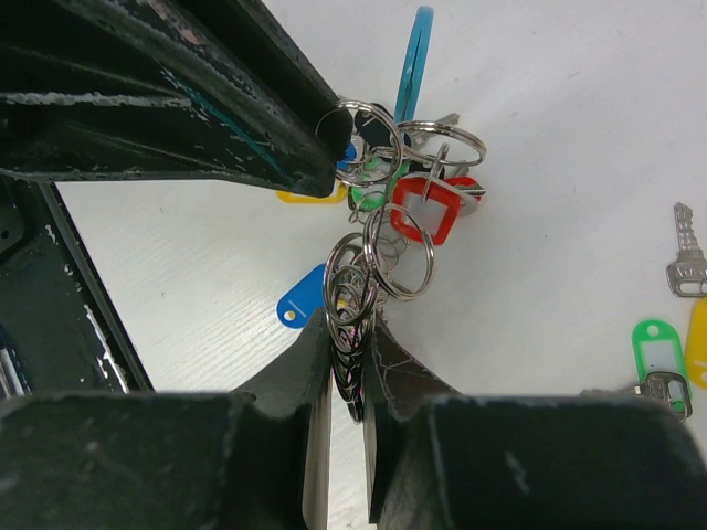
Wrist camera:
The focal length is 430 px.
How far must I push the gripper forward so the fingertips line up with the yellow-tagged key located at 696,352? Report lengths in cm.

I'd say 2.3 cm.

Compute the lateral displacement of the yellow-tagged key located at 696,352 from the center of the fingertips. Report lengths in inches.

Roughly 7.1 in to the right.

